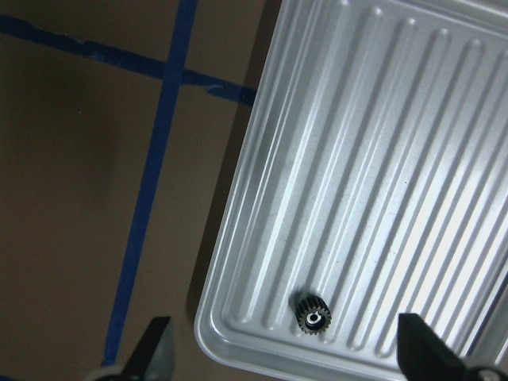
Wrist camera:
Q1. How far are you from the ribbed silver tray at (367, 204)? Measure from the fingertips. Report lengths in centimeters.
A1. 10.2 cm

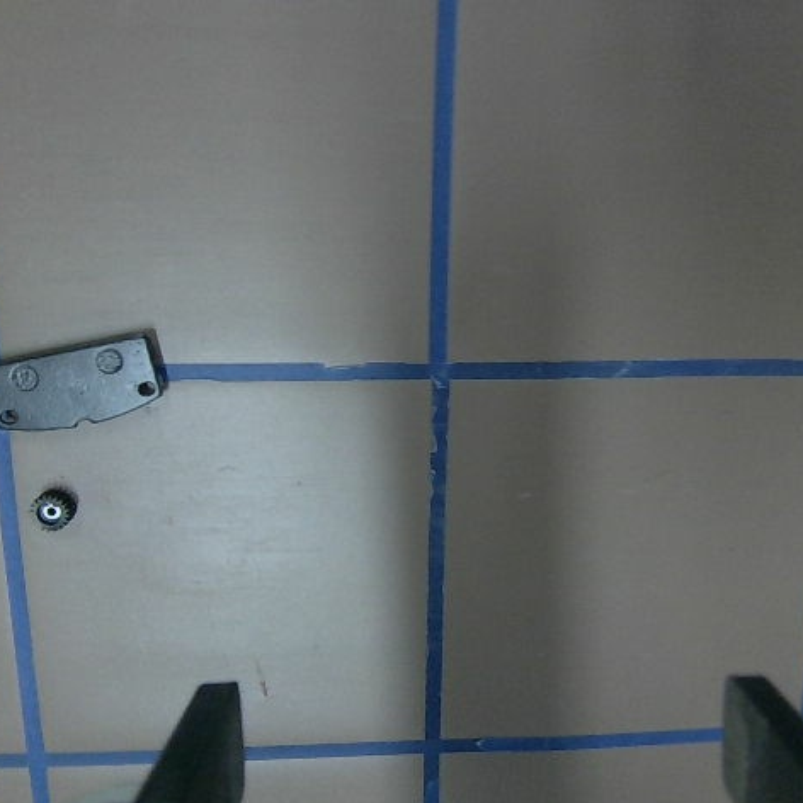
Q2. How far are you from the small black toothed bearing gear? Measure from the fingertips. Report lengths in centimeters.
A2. 34.5 cm

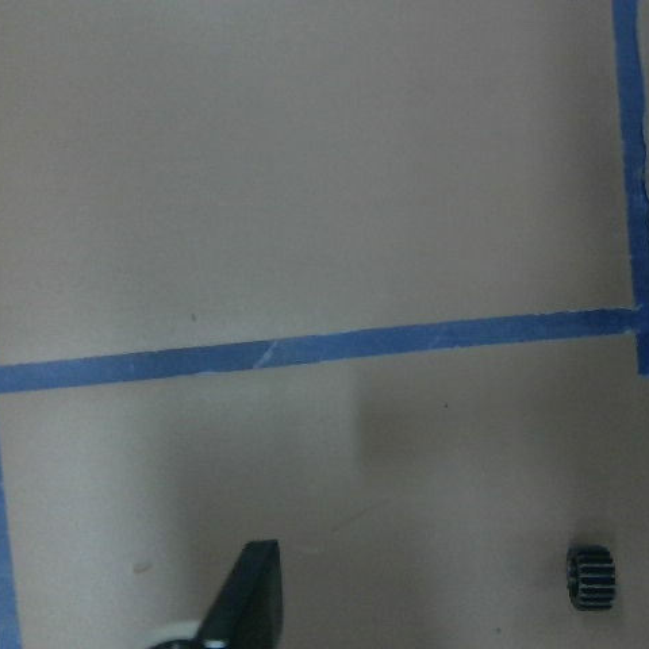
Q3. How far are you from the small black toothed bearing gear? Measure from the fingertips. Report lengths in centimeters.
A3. 8.6 cm

